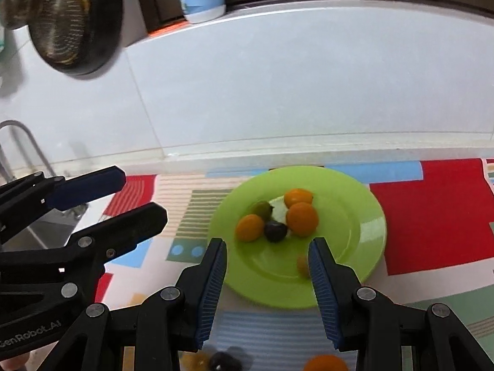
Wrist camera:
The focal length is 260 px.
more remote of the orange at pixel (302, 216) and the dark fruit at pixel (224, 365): The orange
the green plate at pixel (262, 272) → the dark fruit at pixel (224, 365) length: 11.6 centimetres
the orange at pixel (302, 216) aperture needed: 3.7 centimetres
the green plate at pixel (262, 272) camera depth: 27.7 centimetres
